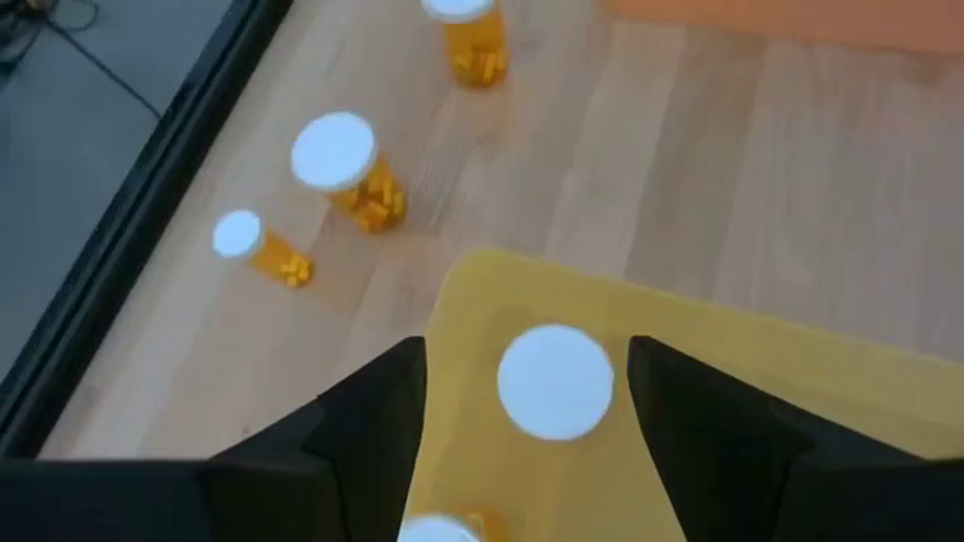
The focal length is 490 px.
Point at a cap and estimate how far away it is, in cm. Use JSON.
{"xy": [556, 381], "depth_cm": 18.8}
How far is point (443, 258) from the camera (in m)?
0.289
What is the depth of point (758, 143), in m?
0.278
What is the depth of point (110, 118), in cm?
159.4
